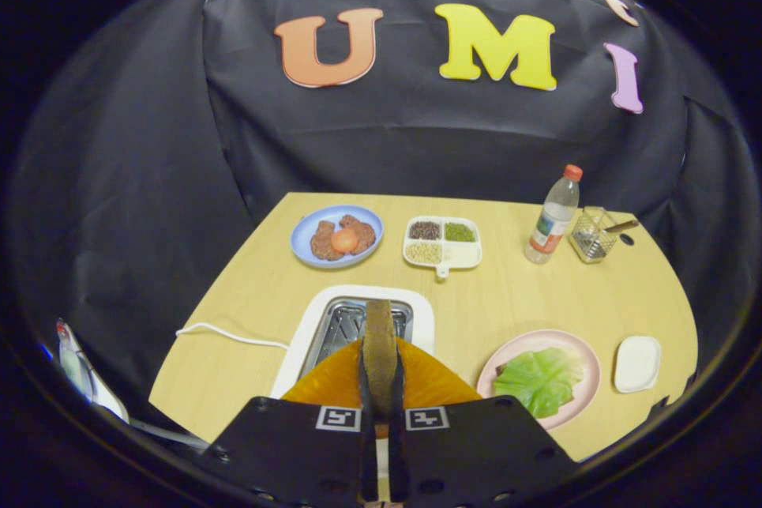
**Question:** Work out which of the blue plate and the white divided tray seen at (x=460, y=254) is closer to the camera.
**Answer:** the white divided tray

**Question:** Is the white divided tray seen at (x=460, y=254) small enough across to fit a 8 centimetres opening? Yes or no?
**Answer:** no

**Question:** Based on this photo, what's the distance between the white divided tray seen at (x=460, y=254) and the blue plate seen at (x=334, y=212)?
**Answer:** 31.9 centimetres

